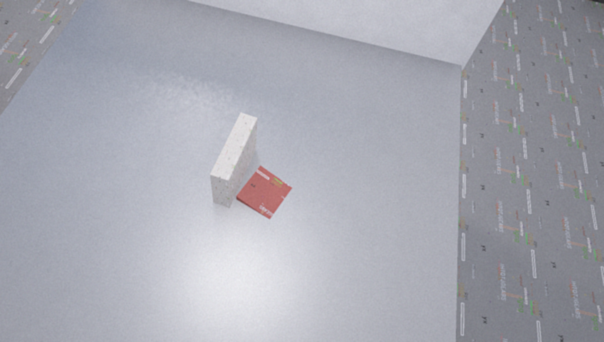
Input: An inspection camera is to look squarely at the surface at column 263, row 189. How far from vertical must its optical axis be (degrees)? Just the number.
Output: 10
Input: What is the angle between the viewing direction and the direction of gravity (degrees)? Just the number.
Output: 32
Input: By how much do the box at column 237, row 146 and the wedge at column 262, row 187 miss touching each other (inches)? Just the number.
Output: 0.2
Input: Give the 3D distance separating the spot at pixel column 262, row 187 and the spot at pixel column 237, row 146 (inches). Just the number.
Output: 5.5
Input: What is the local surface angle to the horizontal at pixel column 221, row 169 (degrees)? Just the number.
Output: 0
